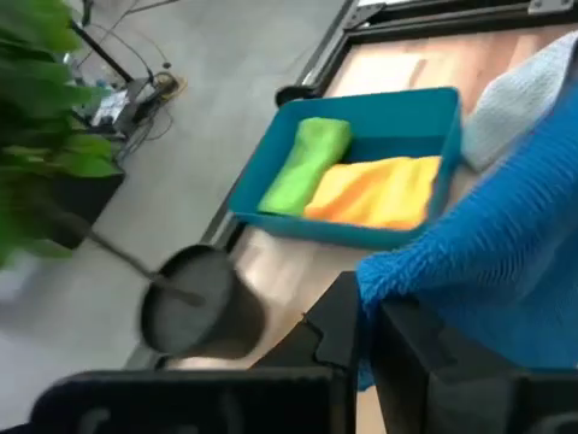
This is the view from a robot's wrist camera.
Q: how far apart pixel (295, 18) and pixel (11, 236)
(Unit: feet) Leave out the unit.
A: 9.2
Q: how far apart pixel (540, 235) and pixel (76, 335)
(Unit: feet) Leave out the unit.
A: 7.6
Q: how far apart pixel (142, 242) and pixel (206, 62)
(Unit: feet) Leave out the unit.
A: 5.0
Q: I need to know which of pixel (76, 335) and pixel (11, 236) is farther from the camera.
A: pixel (76, 335)
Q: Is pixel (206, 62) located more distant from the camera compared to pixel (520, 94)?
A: Yes.
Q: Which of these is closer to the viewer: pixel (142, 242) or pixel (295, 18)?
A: pixel (142, 242)
